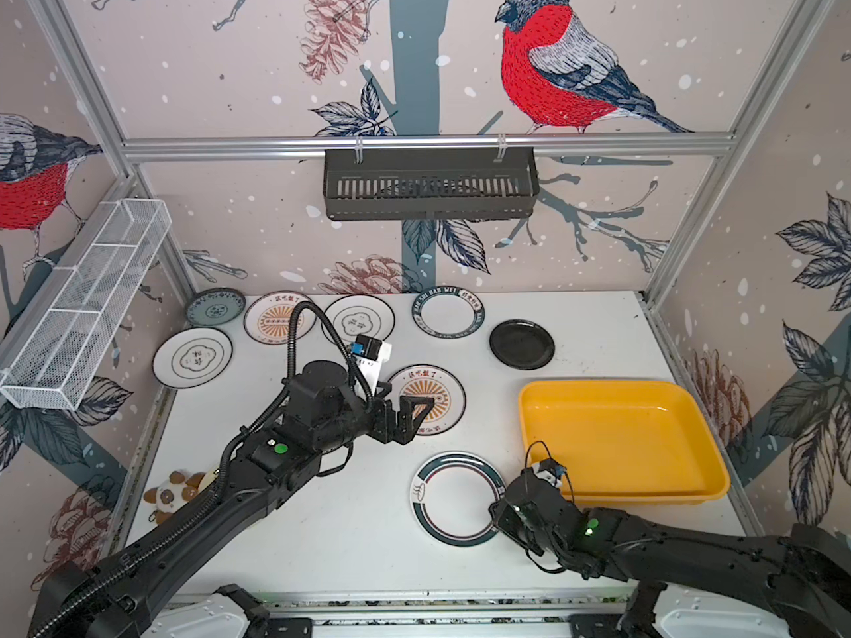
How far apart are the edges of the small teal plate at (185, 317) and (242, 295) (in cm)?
14.6
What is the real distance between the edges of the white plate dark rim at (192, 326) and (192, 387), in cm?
16.2
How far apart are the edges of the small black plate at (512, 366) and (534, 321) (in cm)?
12.8
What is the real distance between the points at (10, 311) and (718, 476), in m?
1.19
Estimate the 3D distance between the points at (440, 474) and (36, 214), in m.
0.81
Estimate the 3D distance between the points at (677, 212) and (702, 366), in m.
0.35
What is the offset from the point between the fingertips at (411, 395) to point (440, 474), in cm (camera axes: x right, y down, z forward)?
6.0, 16.9, 15.8
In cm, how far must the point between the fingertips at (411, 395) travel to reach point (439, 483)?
24.0
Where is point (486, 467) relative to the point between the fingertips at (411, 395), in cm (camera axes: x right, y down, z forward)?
14.6, 15.4, 14.9
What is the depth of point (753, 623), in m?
0.52
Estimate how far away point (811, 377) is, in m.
0.77
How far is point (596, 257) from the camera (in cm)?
119.0
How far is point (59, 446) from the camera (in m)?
0.80
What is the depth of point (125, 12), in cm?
77.7
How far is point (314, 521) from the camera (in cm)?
88.1
